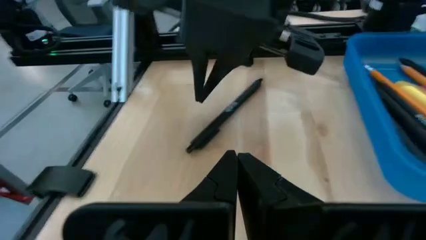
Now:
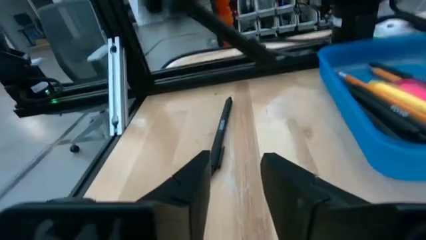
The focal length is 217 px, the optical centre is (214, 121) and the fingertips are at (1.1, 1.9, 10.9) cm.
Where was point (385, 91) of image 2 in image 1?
[413, 95]
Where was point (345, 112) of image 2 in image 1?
[366, 113]
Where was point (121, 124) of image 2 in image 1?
[124, 91]
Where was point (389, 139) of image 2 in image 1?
[409, 154]
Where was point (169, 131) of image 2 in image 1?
[176, 104]
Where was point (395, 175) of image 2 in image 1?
[409, 194]
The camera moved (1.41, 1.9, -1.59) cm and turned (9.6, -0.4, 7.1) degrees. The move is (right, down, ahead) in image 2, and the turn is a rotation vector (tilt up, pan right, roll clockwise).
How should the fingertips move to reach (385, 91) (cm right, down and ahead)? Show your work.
In image 1: (413, 95)
Lens distortion: small
With the camera's turn undone = (413, 95) rotated by (-9.6, 0.4, -7.1) degrees = (410, 107)
Shift in x = 410 - 385 = 25 px
Pixels from centre = 410 - 214 = 196 px
Depth = (focal length × move right - pixels from centre × move ahead) / shift = (217 × 1.41 - 196 × (-1.59)) / 25 = (305.97 - (-311.64)) / 25 = 617.61 / 25 = 24.7 cm
Right of the camera ≈ 19.8 cm
Down from the camera ≈ -3.5 cm
From the fingertips = (right, down, depth) - fingertips = (19.8, -3.5, 24.7) - (1.1, 1.9, 10.9) = (18.7, -5.4, 13.8) cm
Between the fingers? no
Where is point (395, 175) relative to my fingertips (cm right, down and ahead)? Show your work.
In image 1: (409, 194)
Lens distortion: small
With the camera's turn undone = (409, 194) rotated by (-9.6, 0.4, -7.1) degrees = (435, 210)
Shift in x = 435 - 395 = 40 px
Pixels from centre = 435 - 214 = 221 px
Depth = (focal length × move right - pixels from centre × move ahead) / shift = (217 × 1.41 - 221 × (-1.59)) / 40 = (305.97 - (-351.39)) / 40 = 657.36 / 40 = 16.4 cm
Right of the camera = (x - centre x) × depth / focal length = (395 - 214) × 16.4 / 217 = 13.7 cm
Down from the camera = (y - centre y) × depth / focal length = (175 - 121) × 16.4 / 217 = 4.1 cm
From the fingertips = (right, down, depth) - fingertips = (13.7, 4.1, 16.4) - (1.1, 1.9, 10.9) = (12.6, 2.2, 5.5) cm
Between the fingers? no
